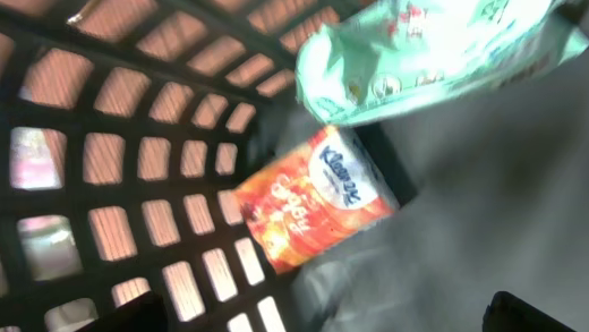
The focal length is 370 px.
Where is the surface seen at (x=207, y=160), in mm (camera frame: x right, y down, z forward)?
(-45, -3, 200)

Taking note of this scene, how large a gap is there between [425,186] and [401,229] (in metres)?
0.026

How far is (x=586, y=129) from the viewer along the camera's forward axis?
0.151 meters

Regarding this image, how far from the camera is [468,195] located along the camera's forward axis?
0.175m

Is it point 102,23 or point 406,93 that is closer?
point 102,23

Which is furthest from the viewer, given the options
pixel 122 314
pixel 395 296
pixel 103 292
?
pixel 395 296

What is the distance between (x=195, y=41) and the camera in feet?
0.470

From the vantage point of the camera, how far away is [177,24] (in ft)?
0.433

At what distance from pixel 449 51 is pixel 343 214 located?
8.4 centimetres

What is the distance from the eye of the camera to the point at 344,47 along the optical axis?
0.143m

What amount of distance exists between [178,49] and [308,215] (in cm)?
9.4

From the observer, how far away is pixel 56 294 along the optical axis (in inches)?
5.16

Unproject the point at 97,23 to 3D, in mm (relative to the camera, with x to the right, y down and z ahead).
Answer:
(-60, -44, 120)

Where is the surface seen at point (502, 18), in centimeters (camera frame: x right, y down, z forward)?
(7.1, -5.0, 12.2)

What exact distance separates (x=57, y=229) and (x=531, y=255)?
19.9cm

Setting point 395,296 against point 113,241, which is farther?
point 395,296

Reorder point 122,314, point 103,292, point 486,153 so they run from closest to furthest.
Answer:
point 122,314
point 103,292
point 486,153

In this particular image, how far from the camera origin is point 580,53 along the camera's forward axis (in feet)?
0.497

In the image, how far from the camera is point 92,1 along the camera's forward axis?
112 mm

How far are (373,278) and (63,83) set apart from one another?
0.167 meters

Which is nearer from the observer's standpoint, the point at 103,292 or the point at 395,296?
the point at 103,292

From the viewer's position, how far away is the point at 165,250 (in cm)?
16.9

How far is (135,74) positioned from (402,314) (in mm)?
172
